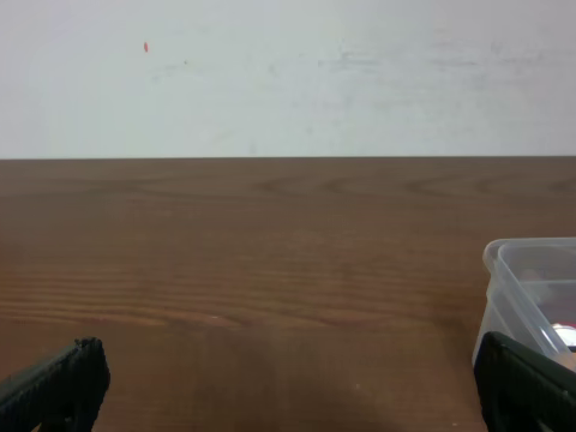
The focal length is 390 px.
What distance is the surface at 117,289 from the camera at in centimeters? Its depth is about 36.8 cm.
What's the camera's distance to the surface at 148,305 in centimeters? Around 35.0 cm.
Give me the depth of the white wall near 280,72. Give it in centimeters. Maybe 56.9 cm.
